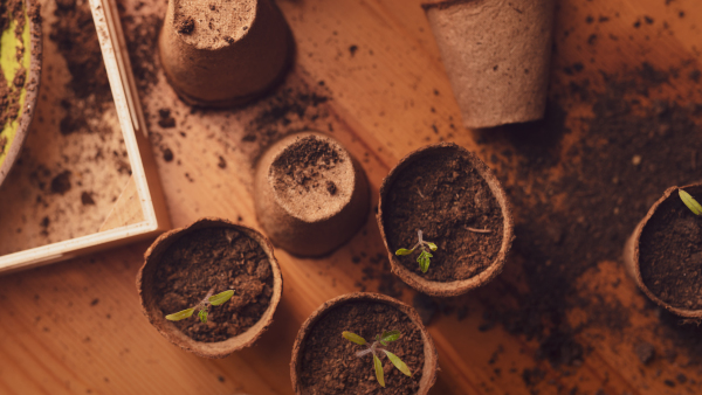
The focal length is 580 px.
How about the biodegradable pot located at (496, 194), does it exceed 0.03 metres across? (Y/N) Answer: Y.
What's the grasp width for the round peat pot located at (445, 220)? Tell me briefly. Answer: Probably around 0.077 metres.
